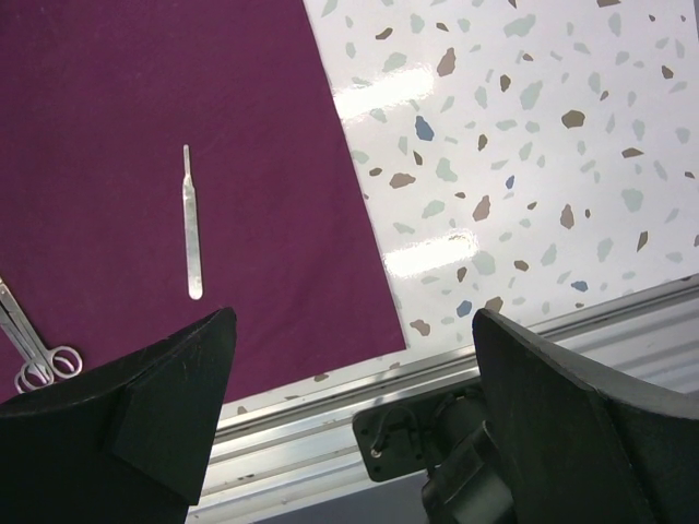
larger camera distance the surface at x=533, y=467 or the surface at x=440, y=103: the surface at x=440, y=103
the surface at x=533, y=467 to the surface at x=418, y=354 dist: 28.7 centimeters
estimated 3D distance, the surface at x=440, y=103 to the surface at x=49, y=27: 30.0 centimeters
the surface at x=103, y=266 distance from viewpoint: 35.4 centimeters
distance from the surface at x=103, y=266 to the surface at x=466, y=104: 32.6 centimeters
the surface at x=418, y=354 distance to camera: 38.5 centimeters
